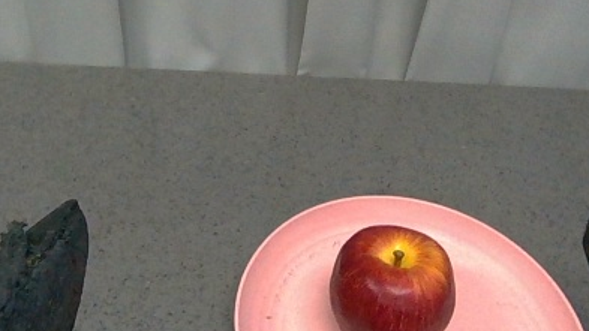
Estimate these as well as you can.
Q1. Would pulling the apple to the right bring it closer to the centre of the photo?
A1. no

Q2. Which side of the image centre is crowded by the apple, left or right?
A2. right

